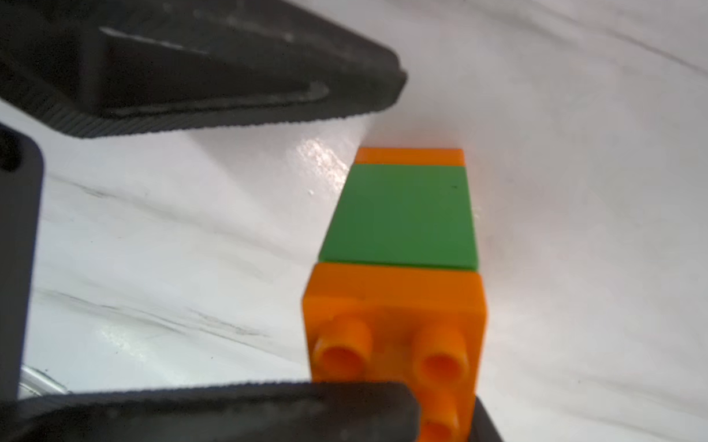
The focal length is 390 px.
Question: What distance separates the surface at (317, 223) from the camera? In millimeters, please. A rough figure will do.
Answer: 131 millimetres

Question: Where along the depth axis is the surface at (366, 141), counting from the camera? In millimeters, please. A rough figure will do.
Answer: 113 millimetres

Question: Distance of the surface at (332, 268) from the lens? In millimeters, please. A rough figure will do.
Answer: 73 millimetres

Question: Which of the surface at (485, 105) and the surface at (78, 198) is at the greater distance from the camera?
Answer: the surface at (78, 198)

